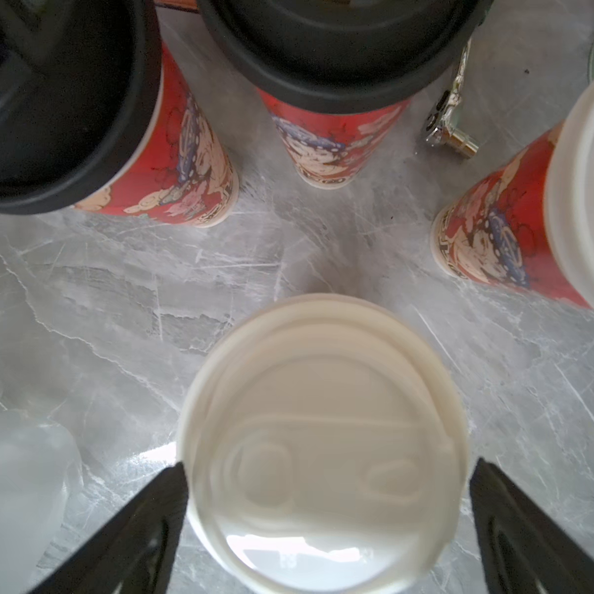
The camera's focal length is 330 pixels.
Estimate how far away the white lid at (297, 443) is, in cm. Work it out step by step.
Actual size ≈ 8.3 cm
Edges: (178, 443), (467, 445)
Size in pixels = sqrt((467 - 178)^2 + (445 - 443)^2) = 289 px
Distance = focal length * actual size / size in pixels = 330 * 8.3 / 289 = 9.5 cm
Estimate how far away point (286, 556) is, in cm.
9.1
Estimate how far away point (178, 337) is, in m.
0.268
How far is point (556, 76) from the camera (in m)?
0.259
